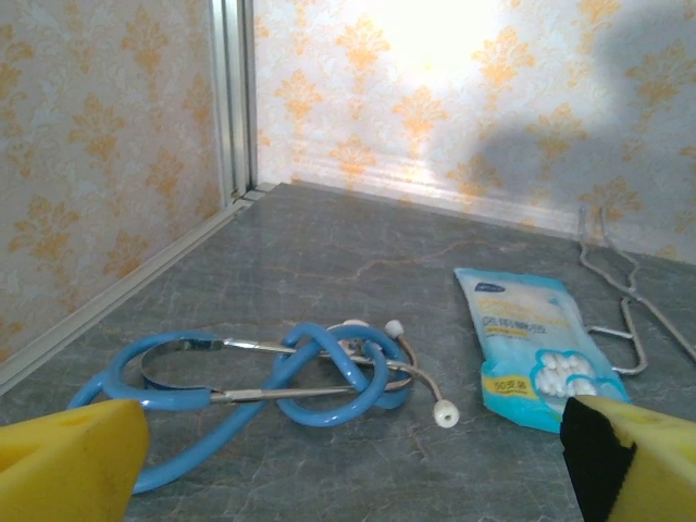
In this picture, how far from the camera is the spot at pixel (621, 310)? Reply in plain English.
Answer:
The camera depth at the spot at pixel (621, 310) is 34.1 centimeters.
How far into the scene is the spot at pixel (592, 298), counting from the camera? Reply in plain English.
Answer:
Looking through the camera, the spot at pixel (592, 298) is about 35.6 centimeters away.
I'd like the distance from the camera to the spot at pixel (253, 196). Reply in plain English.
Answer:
The distance between the lens and the spot at pixel (253, 196) is 52.5 centimeters.
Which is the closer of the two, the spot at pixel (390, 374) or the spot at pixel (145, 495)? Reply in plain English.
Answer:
Between the spot at pixel (390, 374) and the spot at pixel (145, 495), the one closer to the camera is the spot at pixel (145, 495).
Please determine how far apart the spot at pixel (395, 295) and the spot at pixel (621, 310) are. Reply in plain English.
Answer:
A string stretched from the spot at pixel (395, 295) to the spot at pixel (621, 310) would measure 18.3 centimeters.
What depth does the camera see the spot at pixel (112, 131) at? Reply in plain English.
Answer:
The spot at pixel (112, 131) sits 36.5 centimeters from the camera.
